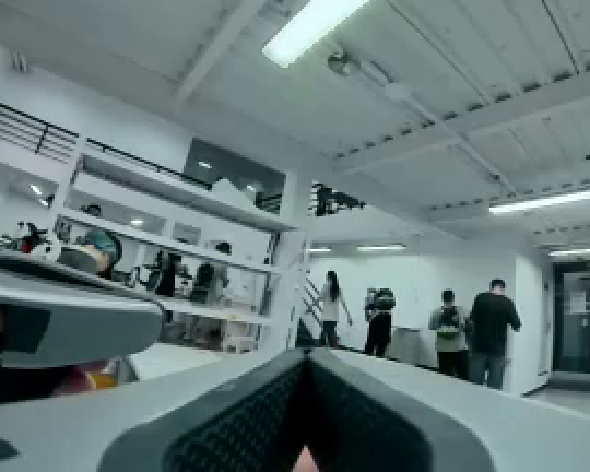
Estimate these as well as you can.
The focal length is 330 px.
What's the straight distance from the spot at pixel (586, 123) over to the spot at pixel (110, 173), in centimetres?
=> It comes to 401.1cm.
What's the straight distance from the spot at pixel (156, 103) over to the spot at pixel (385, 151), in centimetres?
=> It comes to 231.0cm.
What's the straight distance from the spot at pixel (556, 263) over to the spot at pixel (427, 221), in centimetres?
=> It comes to 280.6cm.
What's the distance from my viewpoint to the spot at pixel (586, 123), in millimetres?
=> 2132mm from the camera.
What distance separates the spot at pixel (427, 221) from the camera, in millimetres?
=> Maybe 4798mm.
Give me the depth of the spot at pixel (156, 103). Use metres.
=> I'd say 2.829m.
